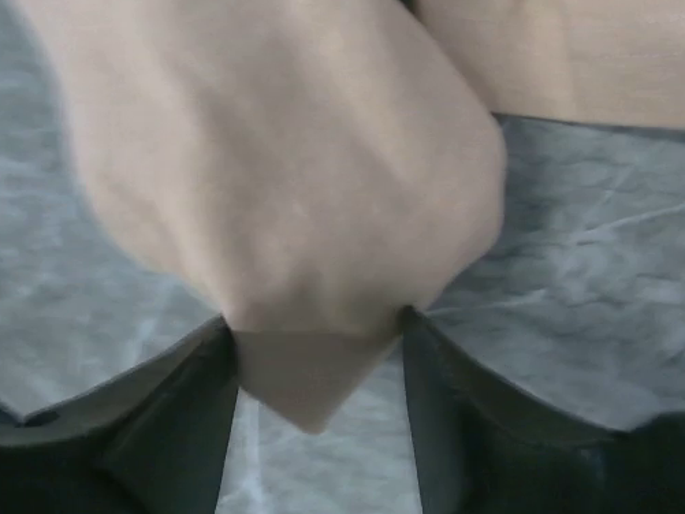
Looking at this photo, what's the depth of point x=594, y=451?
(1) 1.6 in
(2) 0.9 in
(1) 1.6 in
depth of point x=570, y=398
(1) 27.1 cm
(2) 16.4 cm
(2) 16.4 cm
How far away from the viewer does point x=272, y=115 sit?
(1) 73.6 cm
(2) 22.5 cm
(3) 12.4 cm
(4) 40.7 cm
(3) 12.4 cm
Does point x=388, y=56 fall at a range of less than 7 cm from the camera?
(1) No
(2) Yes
(1) No
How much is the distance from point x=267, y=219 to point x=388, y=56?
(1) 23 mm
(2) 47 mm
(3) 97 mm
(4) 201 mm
(2) 47 mm
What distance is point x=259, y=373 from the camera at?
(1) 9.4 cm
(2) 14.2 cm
(2) 14.2 cm
